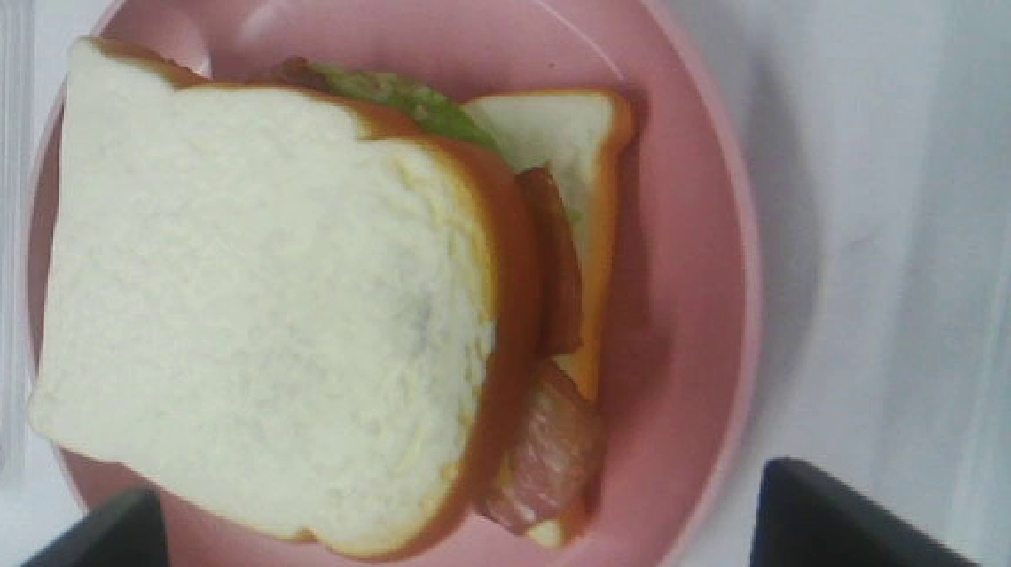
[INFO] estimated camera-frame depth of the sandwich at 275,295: 20cm
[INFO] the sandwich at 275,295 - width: 14cm
